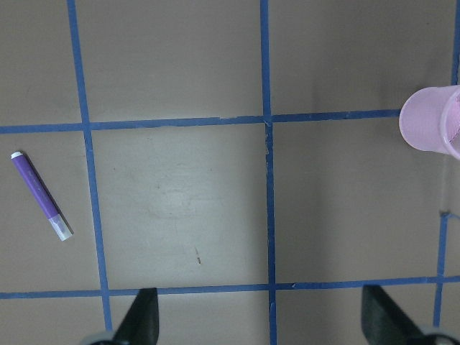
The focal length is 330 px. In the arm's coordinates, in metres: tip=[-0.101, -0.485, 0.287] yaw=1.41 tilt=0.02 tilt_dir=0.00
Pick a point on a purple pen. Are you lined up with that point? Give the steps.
Purple pen: at (23, 165)
Where the gripper would land: (241, 187)
Offset right in the image ≈ -0.290 m
Offset up in the image ≈ 0.035 m
Image right, in the arm's axes = (cos(yaw), sin(yaw)) = (cos(1.41), sin(1.41)) = (0.160, 0.987)
Image up, in the arm's axes = (-sin(yaw), cos(yaw)) = (-0.987, 0.160)
Move = offset right × image right + offset up × image up = -0.290 × (0.160, 0.987) + 0.035 × (-0.987, 0.160) = (-0.081, -0.281) m
Target = tip + move = (-0.101, -0.485) + (-0.081, -0.281) = (-0.182, -0.766) m
Length of the move = √((-0.081)² + (-0.281)²) = 0.292 m
Lined up (within 0.02 m)? 0.292 ≥ 0.02, so no
